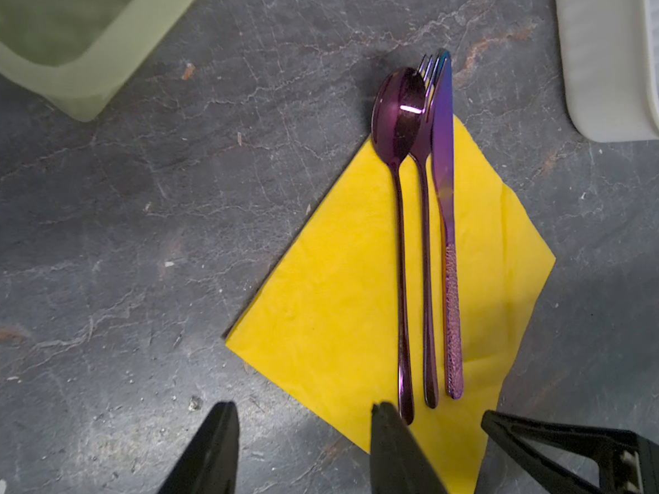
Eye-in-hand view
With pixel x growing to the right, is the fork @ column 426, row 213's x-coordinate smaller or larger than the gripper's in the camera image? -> larger
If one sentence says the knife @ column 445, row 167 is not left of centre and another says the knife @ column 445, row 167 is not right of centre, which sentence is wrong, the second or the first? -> the second
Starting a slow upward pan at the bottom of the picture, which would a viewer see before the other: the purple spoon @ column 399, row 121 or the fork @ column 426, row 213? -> the fork
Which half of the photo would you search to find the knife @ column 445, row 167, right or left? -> right
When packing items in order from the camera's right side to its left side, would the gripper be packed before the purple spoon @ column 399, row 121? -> no
